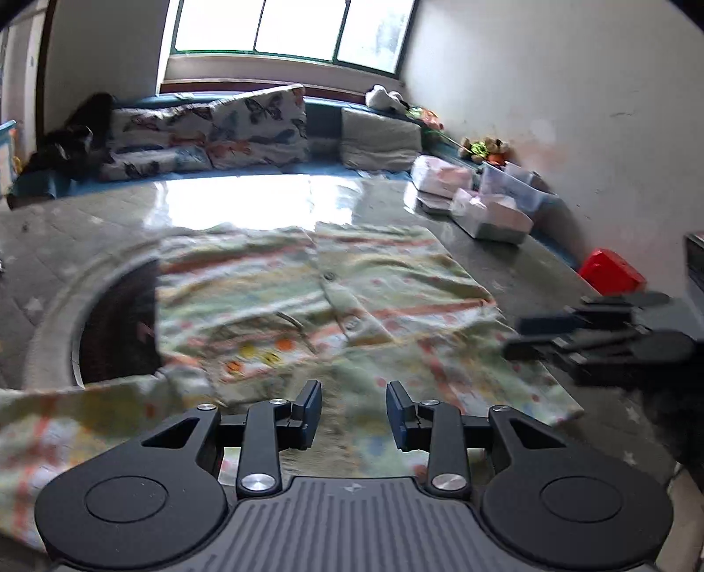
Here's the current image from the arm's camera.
Of the quilted grey table cover at (520,264) and point (401,147), the one sitting further away is point (401,147).
The distance separating the quilted grey table cover at (520,264) and point (137,105) is roughly 193.7 centimeters.
Of the two, point (137,105) and point (522,437), the one nearest the camera is point (522,437).
Seen from the camera, point (262,378) lies at a depth of 20.5 centimeters.
